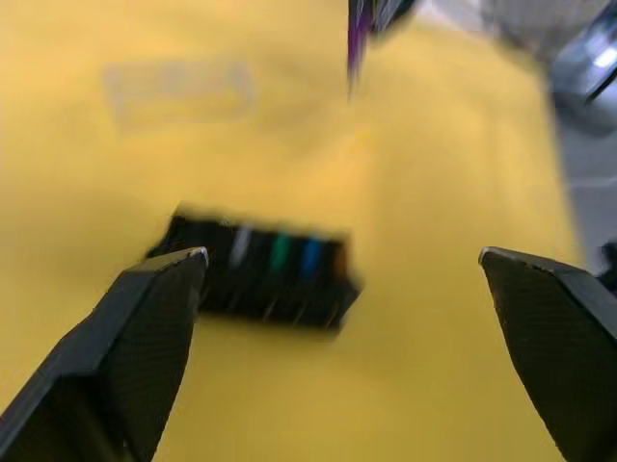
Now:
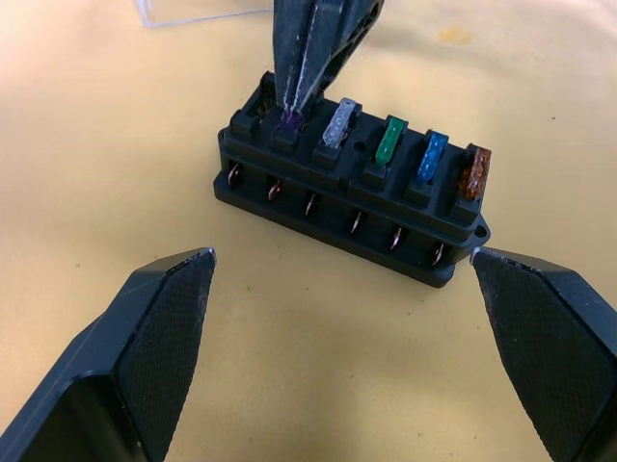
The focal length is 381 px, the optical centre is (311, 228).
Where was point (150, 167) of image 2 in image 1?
[124, 248]
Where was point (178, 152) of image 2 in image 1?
[147, 235]
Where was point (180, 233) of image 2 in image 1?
hidden
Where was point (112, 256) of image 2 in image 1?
hidden
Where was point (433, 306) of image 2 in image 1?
[337, 355]
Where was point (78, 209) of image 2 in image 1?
[65, 283]
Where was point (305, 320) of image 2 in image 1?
[243, 368]
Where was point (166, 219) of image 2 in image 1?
hidden
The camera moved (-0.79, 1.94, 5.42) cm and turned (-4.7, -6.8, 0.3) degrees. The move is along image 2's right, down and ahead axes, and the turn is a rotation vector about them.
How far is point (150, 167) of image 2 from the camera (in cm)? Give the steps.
In image 1: (124, 248)
Lens distortion: small
Without the rotation = (124, 248) rotated by (4.7, 6.8, -0.3) degrees = (177, 217)
Shift in y = 217 - 167 = 50 px
Pixels from centre = 217 - 228 = -11 px
Depth = (focal length × move down - pixels from centre × move ahead) / shift = (381 × 1.94 - (-11) × 5.42) / 50 = (739.14 - (-59.62)) / 50 = 798.76 / 50 = 16.0 cm
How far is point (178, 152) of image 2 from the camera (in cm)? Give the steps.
In image 1: (147, 235)
Lens distortion: small
Without the rotation = (147, 235) rotated by (4.7, 6.8, -0.3) degrees = (198, 205)
Shift in y = 205 - 152 = 53 px
Pixels from centre = 205 - 228 = -23 px
Depth = (focal length × move down - pixels from centre × move ahead) / shift = (381 × 1.94 - (-23) × 5.42) / 53 = (739.14 - (-124.66)) / 53 = 863.8 / 53 = 16.3 cm
